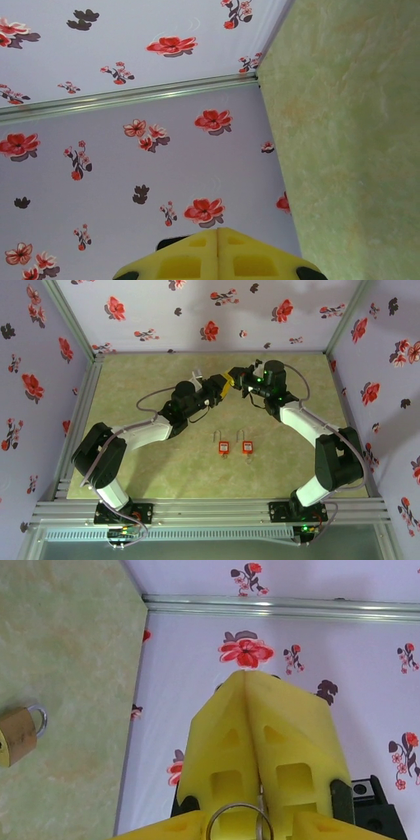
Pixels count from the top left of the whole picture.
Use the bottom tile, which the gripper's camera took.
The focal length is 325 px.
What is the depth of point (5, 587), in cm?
31.3
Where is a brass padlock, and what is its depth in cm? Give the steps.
Position in the image: (13, 738)
Edges: (5, 712), (30, 751)
Apparent size = sqrt((30 - 5)**2 + (751 - 712)**2) = 46 px
Physical size ~ 4.8 cm
Distance from the camera = focal length * physical size / apparent size = 325 * 4.8 / 46 = 33.9 cm
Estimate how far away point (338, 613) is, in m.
0.701
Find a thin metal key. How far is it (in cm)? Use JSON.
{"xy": [262, 803], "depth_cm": 9.2}
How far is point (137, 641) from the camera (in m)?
0.647
